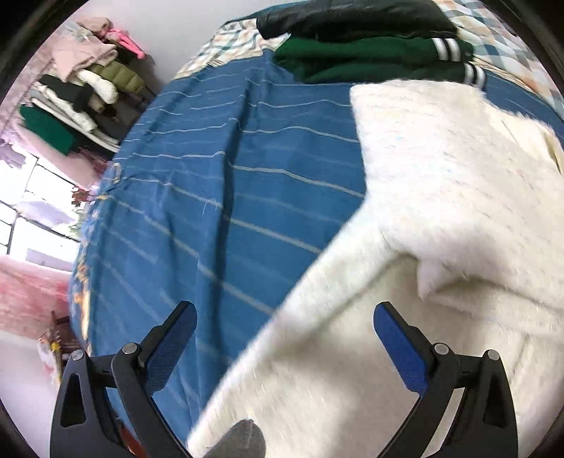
In camera coordinates, the spot at pixel column 307, row 421 has a depth of 0.126 m.
From the viewpoint of this photo, the spot at pixel column 367, row 385 is 0.122 m away.
The photo places the spot at pixel column 331, row 221 at a depth of 0.173 m.
The camera is separated from the spot at pixel column 259, row 255 by 0.188 m.
The estimated depth of the spot at pixel column 242, row 149 from the camera is 0.242 m.
